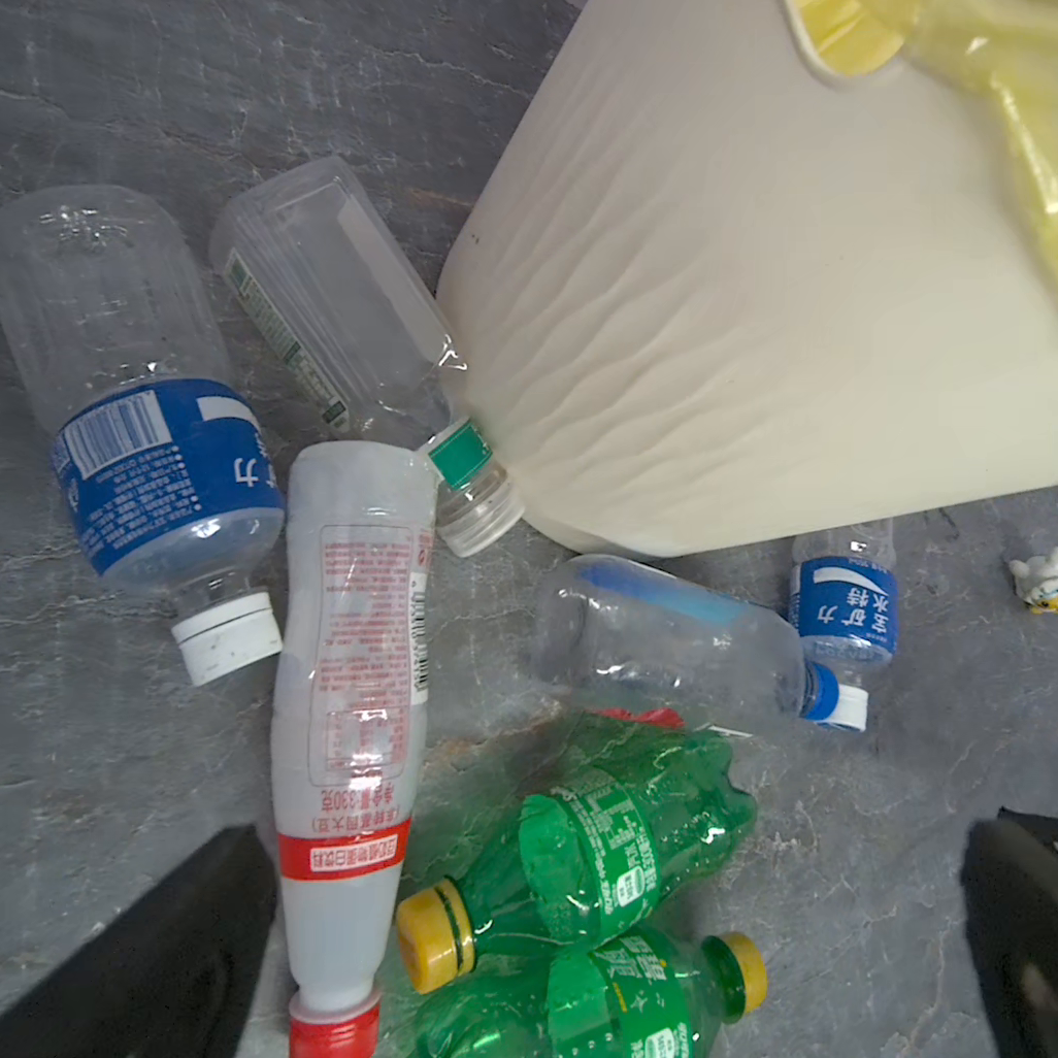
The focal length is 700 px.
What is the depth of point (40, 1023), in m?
0.06
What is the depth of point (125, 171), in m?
0.30
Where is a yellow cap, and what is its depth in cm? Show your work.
Position in the image: (435, 931)
Opposite edges: (400, 953), (469, 921)
Apparent size = √((469 - 400)² + (953 - 921)²) = 76 px
Real size ≈ 2.6 cm
Distance from the camera = focal length × real size / apparent size = 700 × 2.6 / 76 = 23.9 cm
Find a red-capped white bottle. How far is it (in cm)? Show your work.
Position in the image: (359, 489)
Opposite edges: (271, 756), (420, 764)
Apparent size = √((420 - 271)² + (764 - 756)²) = 149 px
Real size ≈ 5.1 cm
Distance from the camera = focal length × real size / apparent size = 700 × 5.1 / 149 = 24.0 cm
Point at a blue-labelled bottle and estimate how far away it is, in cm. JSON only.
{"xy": [91, 269], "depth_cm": 22.8}
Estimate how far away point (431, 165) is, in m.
0.39
